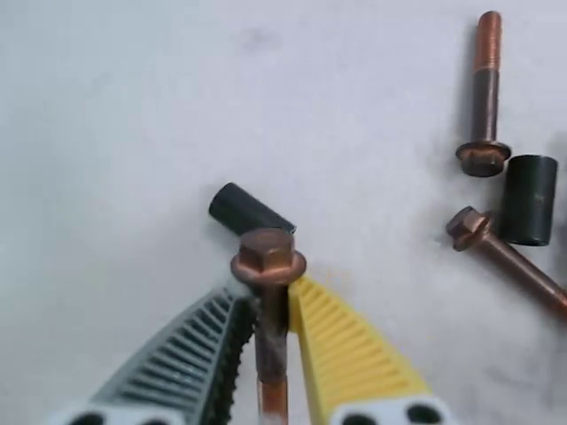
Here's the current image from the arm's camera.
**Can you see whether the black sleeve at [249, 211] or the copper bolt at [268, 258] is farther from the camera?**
The black sleeve

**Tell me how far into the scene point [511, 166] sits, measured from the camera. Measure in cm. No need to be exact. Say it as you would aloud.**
Seventeen centimetres

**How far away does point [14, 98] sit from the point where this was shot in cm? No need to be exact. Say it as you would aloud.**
Twenty-one centimetres

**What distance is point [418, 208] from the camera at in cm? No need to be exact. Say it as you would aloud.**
Eighteen centimetres

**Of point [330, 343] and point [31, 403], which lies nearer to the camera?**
Point [330, 343]

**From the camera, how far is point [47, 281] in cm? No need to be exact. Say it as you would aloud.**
Nineteen centimetres

